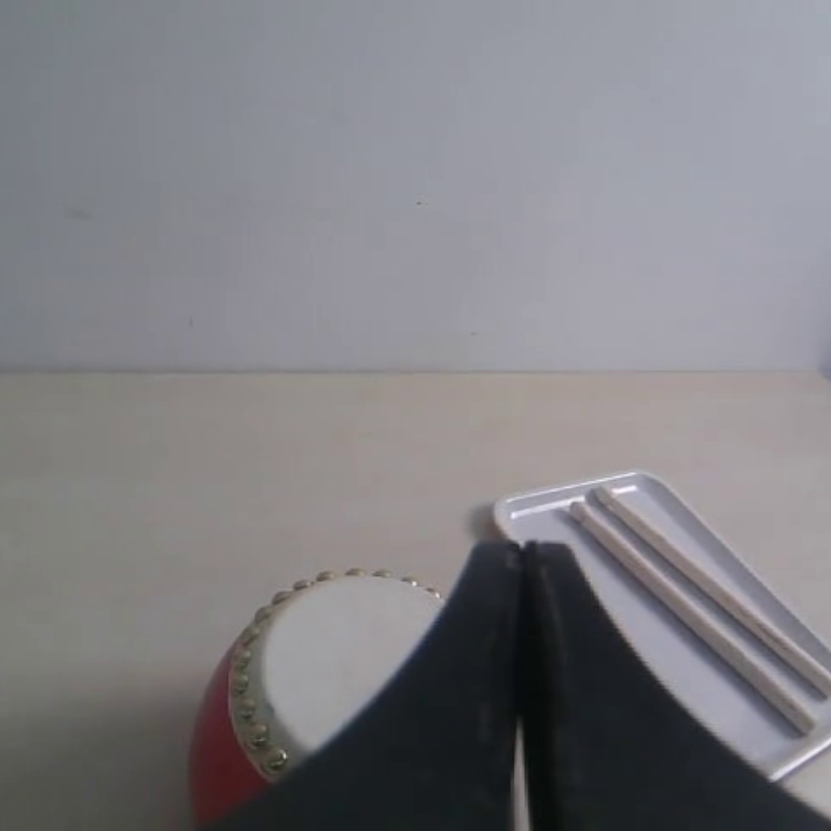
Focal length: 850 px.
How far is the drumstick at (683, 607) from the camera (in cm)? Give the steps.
True size ≈ 22.9 cm
Opposite edges: (572, 504), (813, 727)
Apparent size = √((813 - 572)² + (727 - 504)²) = 328 px
Distance = focal length × true size / apparent size = 850 × 22.9 / 328 = 59.3 cm
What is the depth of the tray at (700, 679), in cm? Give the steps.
True size ≈ 26.2 cm
Opposite edges: (561, 487), (830, 744)
Apparent size = √((830 - 561)² + (744 - 487)²) = 372 px
Distance = focal length × true size / apparent size = 850 × 26.2 / 372 = 59.9 cm
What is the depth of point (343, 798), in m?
0.061
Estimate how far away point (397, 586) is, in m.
0.409
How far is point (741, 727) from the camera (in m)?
0.553
